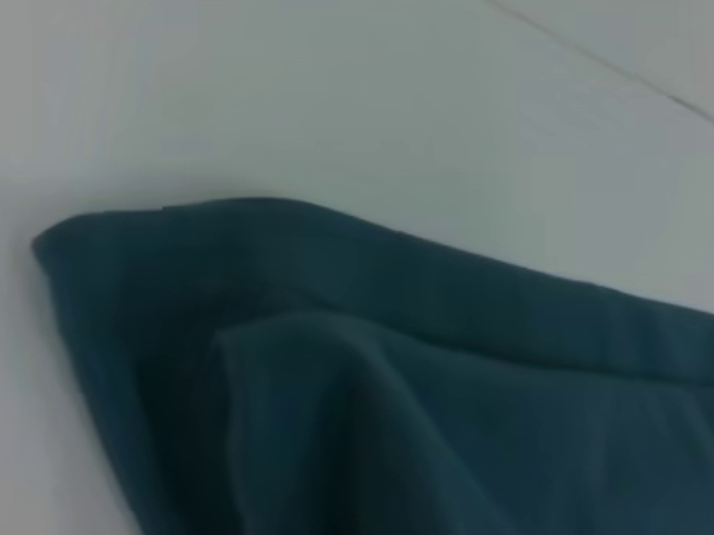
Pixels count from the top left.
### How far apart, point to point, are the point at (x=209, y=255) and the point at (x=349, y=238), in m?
Best guess: 0.041 m.

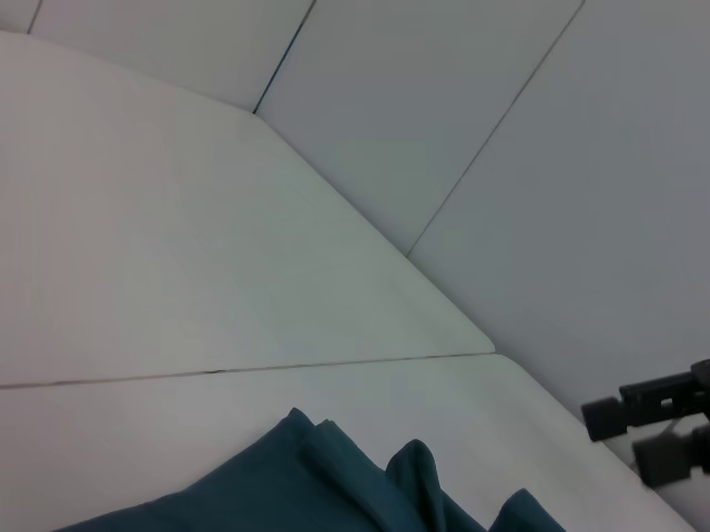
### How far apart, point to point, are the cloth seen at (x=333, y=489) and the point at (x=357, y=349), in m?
Best guess: 0.204 m.

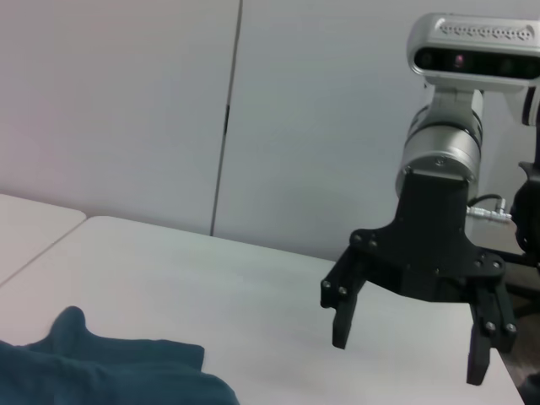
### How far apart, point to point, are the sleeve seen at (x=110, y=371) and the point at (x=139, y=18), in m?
Best guess: 0.484 m.

